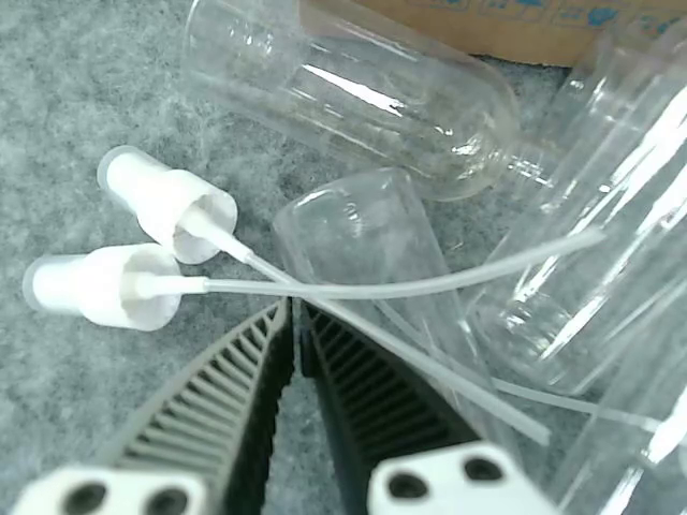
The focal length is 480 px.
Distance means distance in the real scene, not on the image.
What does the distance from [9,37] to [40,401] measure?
0.143m

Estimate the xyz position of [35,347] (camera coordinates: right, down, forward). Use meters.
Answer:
(-0.102, 0.029, 0.162)

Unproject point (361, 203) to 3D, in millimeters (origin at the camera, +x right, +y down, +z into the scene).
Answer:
(6, -19, 157)

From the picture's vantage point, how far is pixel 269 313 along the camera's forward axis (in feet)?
0.412

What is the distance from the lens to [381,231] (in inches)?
6.08

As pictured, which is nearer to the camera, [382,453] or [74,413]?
[382,453]

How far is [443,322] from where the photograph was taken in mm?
148

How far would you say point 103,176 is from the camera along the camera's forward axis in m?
0.175

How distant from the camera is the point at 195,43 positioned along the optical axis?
0.592 ft

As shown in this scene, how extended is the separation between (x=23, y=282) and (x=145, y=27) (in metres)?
0.107

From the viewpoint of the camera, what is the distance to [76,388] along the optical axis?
160mm

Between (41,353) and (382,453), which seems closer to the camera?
(382,453)

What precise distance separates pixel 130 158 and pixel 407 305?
4.18 inches

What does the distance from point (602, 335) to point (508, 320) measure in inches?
1.07

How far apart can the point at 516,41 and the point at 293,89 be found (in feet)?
0.263

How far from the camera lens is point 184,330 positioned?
0.163 m

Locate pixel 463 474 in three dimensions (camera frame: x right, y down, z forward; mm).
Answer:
(18, 32, 72)

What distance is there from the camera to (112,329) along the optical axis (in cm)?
16.3

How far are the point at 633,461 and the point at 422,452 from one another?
0.098 m

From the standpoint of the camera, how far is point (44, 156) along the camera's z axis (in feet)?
0.585

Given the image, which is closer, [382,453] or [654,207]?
[382,453]
